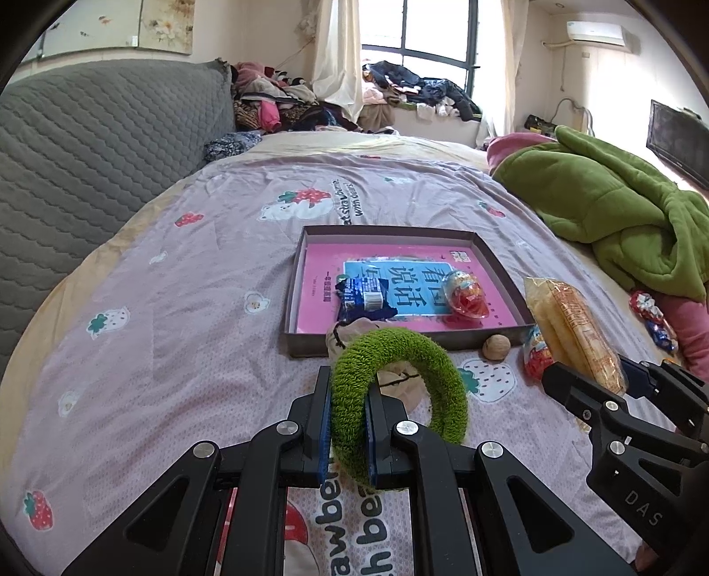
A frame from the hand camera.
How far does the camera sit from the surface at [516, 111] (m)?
2.007
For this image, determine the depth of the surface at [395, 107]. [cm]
215.2
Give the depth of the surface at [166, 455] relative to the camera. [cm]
17.3
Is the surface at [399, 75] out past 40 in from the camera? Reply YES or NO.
YES
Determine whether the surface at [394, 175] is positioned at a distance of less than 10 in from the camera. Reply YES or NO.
NO
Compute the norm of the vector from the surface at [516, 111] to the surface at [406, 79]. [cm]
126.2
